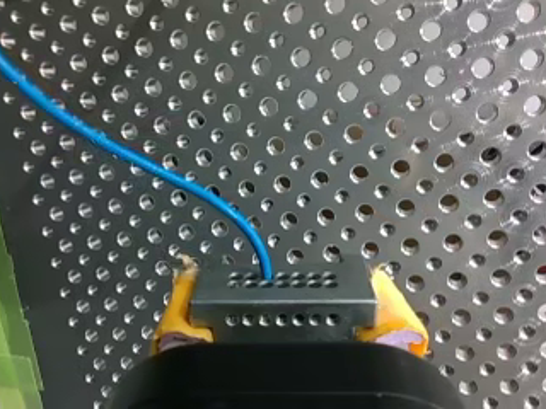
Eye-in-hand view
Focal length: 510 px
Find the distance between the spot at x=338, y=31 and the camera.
0.243 m
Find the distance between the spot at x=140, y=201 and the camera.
0.291 m
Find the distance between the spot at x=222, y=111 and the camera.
0.266 m
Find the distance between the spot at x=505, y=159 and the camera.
0.238 m
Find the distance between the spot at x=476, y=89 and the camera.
0.234 m
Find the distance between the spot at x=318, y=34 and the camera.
0.247 m
